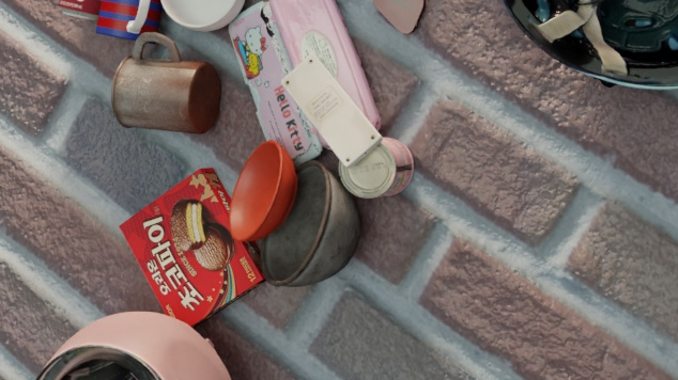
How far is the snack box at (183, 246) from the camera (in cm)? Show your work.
Opposite edges: (163, 193), (224, 307)
Physical size ≈ 15.7 cm
Size in pixels = √((224 - 163)² + (307 - 193)²) = 129 px
Focal length ≈ 980 px
Distance = focal length · physical size / size in pixels = 980 · 15.7 / 129 = 119.3 cm
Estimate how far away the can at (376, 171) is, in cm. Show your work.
Opposite edges: (347, 190), (411, 152)
Physical size ≈ 8.3 cm
Size in pixels = √((411 - 347)² + (190 - 152)²) = 74 px
Distance = focal length · physical size / size in pixels = 980 · 8.3 / 74 = 109.9 cm
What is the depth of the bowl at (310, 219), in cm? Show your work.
Opposite edges: (309, 161), (309, 285)
Physical size ≈ 14.0 cm
Size in pixels = 285 - 161 = 124 px
Distance = focal length · physical size / size in pixels = 980 · 14.0 / 124 = 110.6 cm
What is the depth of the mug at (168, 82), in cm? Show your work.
Opposite edges: (112, 83), (221, 83)
Physical size ≈ 13.1 cm
Size in pixels = 221 - 112 = 109 px
Distance = focal length · physical size / size in pixels = 980 · 13.1 / 109 = 117.8 cm
